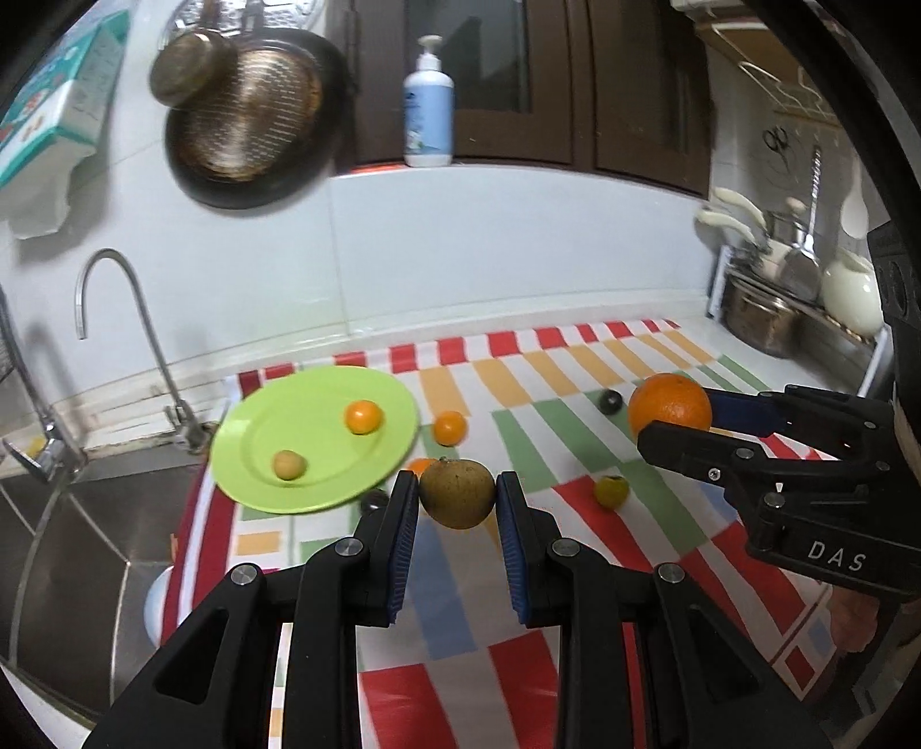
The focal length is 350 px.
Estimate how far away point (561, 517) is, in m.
0.25
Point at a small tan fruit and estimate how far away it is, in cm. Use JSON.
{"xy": [289, 464], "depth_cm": 27.2}
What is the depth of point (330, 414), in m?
0.36
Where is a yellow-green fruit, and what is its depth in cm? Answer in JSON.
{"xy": [612, 491], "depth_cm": 24.8}
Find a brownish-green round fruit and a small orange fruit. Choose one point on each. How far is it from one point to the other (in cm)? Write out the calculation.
Brownish-green round fruit: at (458, 493), depth ≈ 11.4 cm
Small orange fruit: at (364, 416), depth ≈ 32.3 cm
Difference in the image plane ≈ 8.7 cm
Depth difference = 32.3 - 11.4 = 20.9 cm
Straight-line distance = sqrt(difference in the image plane^2 + depth difference^2) = sqrt(8.7^2 + 20.9^2) = 22.6 cm
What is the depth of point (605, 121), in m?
0.42
